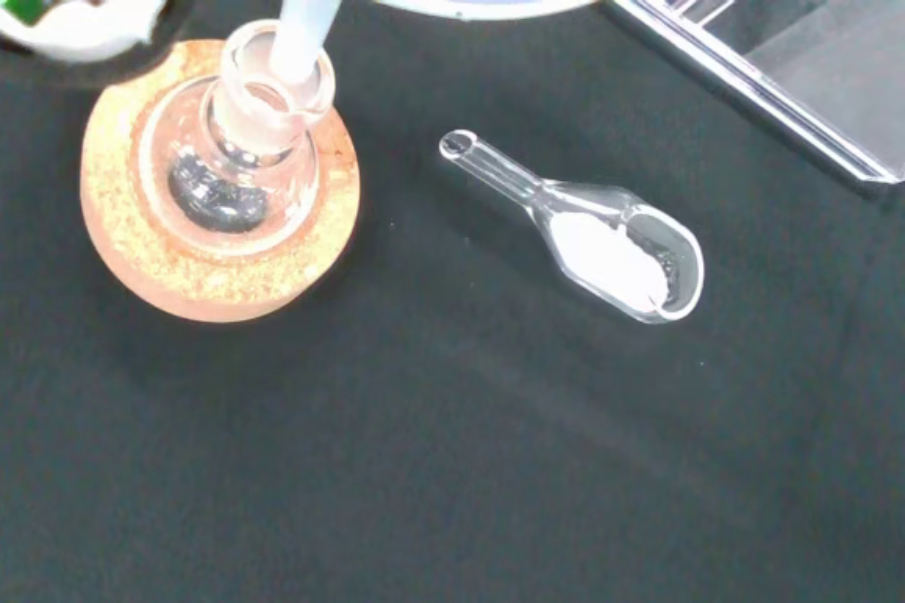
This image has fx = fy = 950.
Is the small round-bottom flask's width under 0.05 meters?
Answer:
no
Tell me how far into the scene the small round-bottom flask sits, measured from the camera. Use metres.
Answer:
0.262
